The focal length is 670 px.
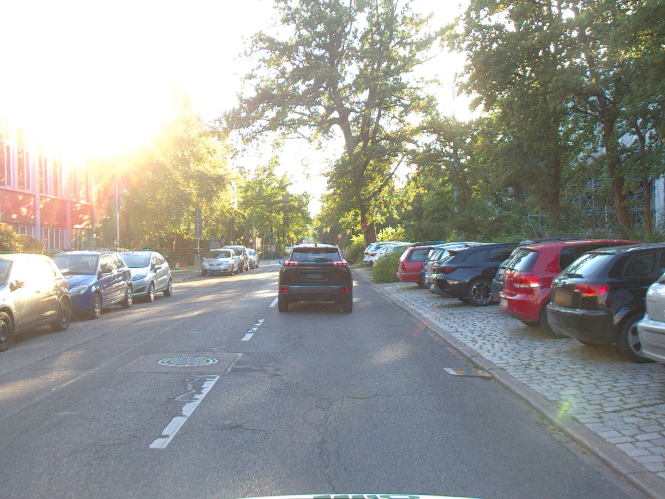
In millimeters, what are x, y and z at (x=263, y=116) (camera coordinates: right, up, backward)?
(-4488, 8269, -43724)

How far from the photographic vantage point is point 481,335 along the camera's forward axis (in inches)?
452

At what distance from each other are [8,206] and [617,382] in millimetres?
31699

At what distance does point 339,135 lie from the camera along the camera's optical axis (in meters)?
42.4

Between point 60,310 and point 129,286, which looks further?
point 129,286

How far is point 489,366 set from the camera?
8868mm

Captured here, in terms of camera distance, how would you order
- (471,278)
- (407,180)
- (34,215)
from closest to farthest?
(471,278) → (34,215) → (407,180)

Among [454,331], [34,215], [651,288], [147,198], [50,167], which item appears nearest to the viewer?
[651,288]

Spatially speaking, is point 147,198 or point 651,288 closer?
point 651,288

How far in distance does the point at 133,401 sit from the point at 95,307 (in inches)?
367

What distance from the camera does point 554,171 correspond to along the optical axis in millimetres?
23454

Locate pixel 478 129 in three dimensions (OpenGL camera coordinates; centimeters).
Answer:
(1082, 850, -4976)

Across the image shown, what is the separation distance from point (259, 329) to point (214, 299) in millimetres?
7456

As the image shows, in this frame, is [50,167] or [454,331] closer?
[454,331]

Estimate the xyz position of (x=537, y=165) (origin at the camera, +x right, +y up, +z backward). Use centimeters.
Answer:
(761, 298, -2490)

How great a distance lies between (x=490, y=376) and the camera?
842 cm

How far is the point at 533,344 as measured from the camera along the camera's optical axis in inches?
411

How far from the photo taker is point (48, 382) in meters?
7.44

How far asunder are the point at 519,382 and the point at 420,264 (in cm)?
1621

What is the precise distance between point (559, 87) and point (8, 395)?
14746 mm

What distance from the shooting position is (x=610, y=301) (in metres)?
8.42

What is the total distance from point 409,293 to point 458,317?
25.6ft

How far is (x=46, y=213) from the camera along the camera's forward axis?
37177mm
